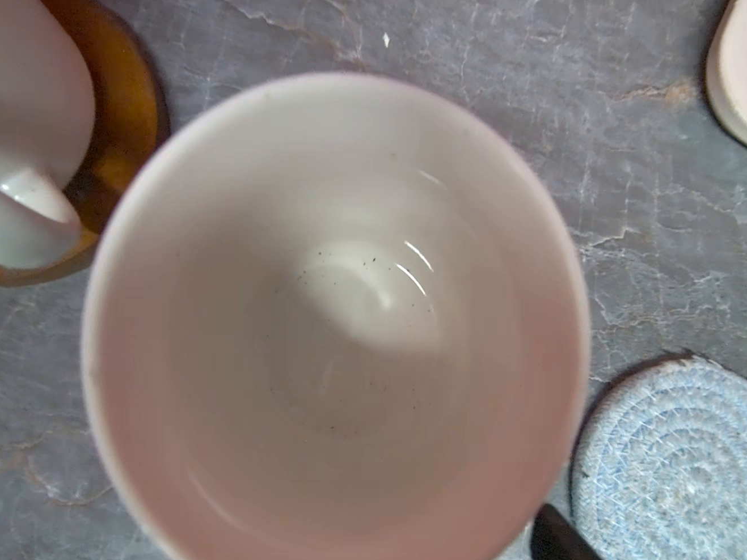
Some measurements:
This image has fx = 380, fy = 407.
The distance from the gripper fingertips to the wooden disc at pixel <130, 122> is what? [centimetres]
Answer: 15.9cm
